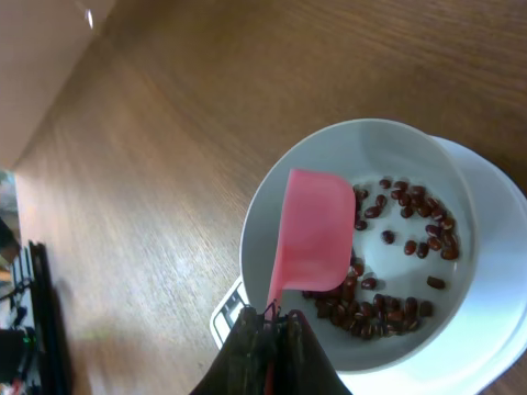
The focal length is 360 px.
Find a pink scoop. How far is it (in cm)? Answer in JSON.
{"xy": [315, 237], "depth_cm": 11.0}
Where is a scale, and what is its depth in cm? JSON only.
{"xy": [483, 341], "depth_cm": 16.1}
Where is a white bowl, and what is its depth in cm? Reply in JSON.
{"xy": [366, 149], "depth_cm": 19.7}
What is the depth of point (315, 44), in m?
0.346
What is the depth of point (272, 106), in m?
0.353
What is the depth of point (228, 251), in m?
0.326
